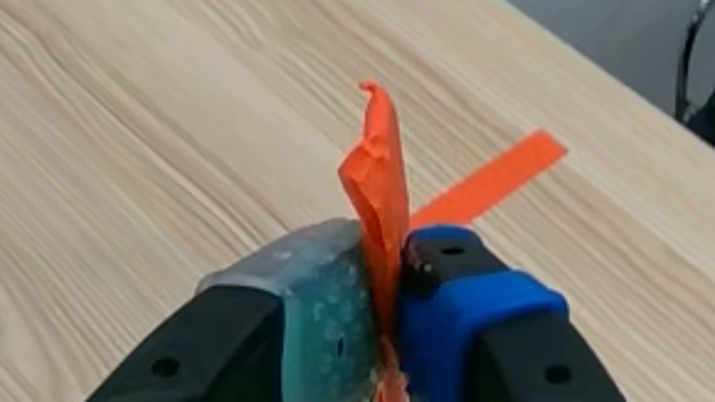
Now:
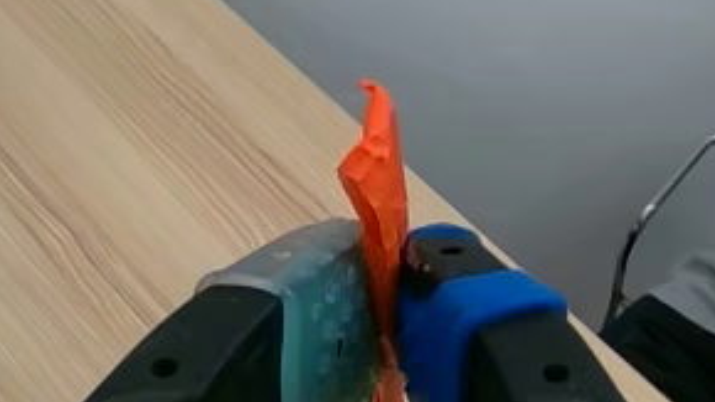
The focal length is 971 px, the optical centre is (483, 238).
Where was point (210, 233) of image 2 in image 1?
[195, 24]
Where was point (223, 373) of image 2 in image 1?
on the gripper
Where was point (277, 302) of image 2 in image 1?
on the gripper
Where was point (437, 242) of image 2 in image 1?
on the gripper
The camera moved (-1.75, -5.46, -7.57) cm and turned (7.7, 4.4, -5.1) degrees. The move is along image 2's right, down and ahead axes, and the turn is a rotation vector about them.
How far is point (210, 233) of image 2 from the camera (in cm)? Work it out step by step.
In image 1: (195, 24)
Lens distortion: small
Corrected for the turn = (195, 24) rotated by (-7.7, -4.4, 5.1) degrees = (134, 126)
Shift in y = 126 - 233 = -107 px
Pixels from centre = 126 - 238 = -112 px
Depth = (focal length · move down - pixels from centre · move ahead) / shift = (971 · (-5.46) - (-112) · (-7.57)) / (-107) = (-5301.66 - 847.84) / (-107) = -6149.5 / (-107) = 57.5 cm
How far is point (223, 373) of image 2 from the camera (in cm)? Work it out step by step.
In image 1: it moves with the camera, so can't triangulate
Depth by eye ≈ 8.8 cm
